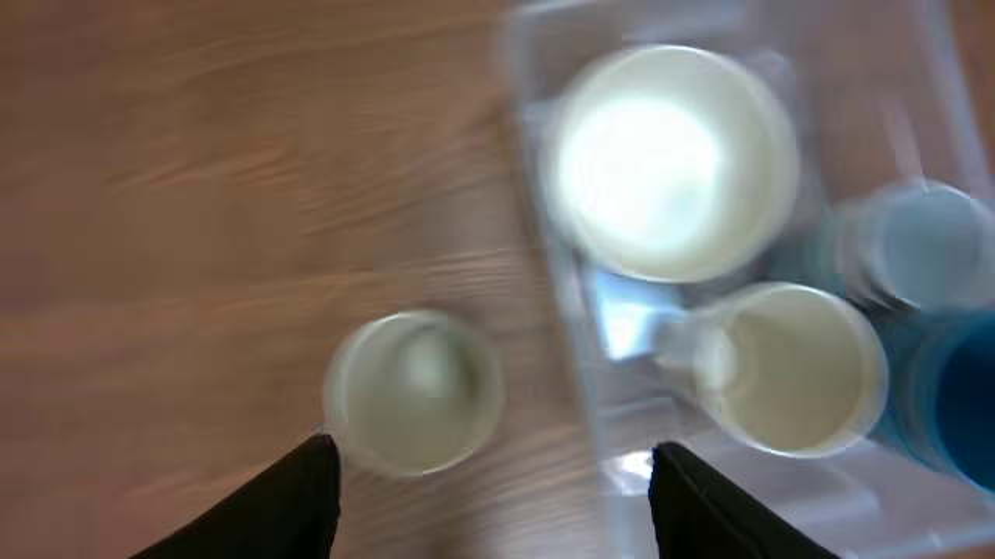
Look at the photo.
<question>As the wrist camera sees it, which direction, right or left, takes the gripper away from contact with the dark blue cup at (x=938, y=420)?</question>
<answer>left</answer>
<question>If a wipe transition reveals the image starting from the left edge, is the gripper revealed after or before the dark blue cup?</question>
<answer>before</answer>
